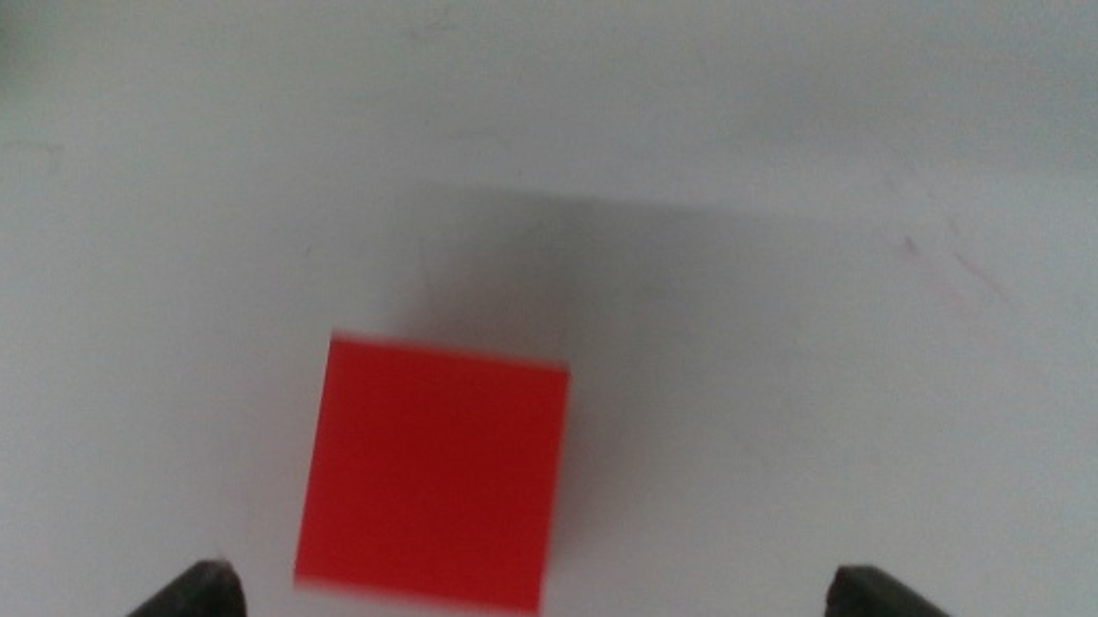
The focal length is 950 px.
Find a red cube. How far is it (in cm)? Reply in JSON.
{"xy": [435, 473], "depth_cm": 18.9}
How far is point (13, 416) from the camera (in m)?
0.245
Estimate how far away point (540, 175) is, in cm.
25.2
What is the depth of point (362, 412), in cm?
19.1
